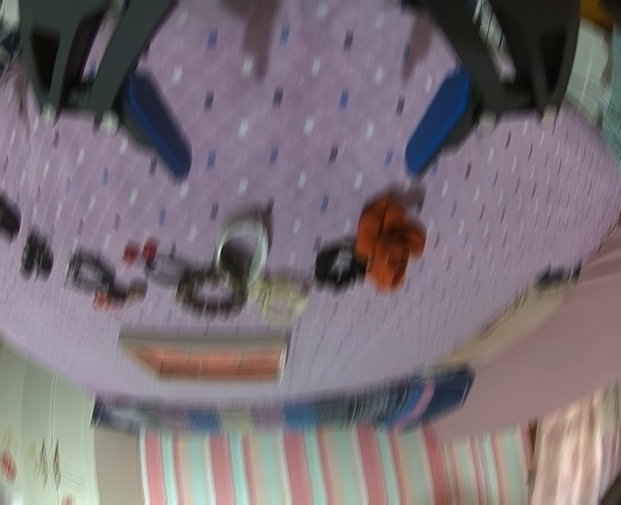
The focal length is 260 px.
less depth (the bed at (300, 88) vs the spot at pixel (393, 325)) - The bed at (300, 88)
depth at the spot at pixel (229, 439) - 142.9cm
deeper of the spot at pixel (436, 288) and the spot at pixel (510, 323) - The spot at pixel (510, 323)
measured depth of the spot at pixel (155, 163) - 18.3cm
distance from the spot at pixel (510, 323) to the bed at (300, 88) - 96.8cm
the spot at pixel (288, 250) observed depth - 28.2cm
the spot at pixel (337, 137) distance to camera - 20.1cm
